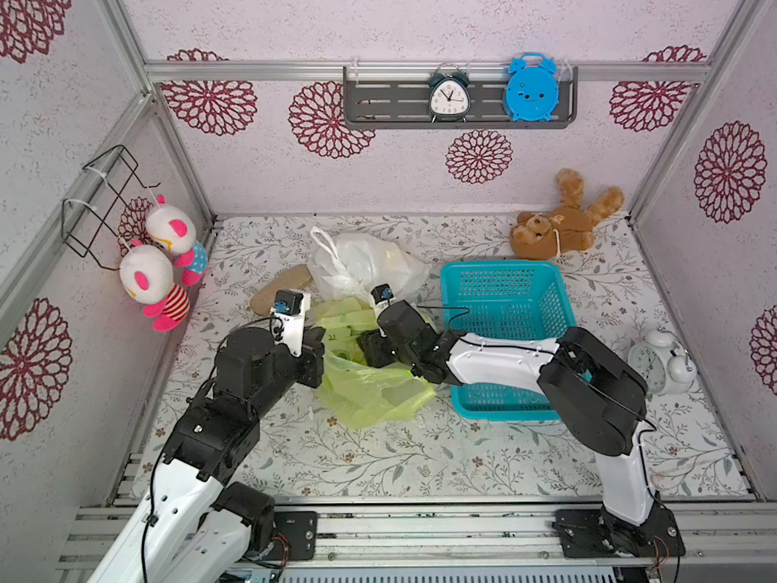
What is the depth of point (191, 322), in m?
1.034
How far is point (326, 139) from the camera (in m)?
1.106
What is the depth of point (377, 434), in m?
0.865
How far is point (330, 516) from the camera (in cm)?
78.8
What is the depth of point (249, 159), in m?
1.140
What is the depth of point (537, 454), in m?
0.843
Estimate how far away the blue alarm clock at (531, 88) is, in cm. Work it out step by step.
Physical size ≈ 11.3 cm
Endpoints: (503, 88), (559, 88)
Size in pixels = 559 - 503 = 56 px
Focal length ≈ 450 px
Distance = focal length * physical size / size in pixels = 450 * 11.3 / 56 = 90.8 cm
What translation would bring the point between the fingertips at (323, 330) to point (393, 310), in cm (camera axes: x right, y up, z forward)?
11.6, 3.3, 0.0
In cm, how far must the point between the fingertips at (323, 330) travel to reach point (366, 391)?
12.3
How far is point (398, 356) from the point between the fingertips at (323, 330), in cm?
14.3
